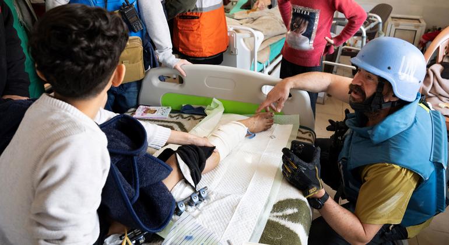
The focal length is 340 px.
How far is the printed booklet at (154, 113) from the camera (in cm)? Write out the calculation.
Opposite edges: (134, 112), (169, 114)
Real size ≈ 20.4 cm
Size in pixels = √((169 − 134)² + (114 − 112)²) = 35 px
Distance from the camera = focal length × real size / size in pixels = 340 × 20.4 / 35 = 198.2 cm
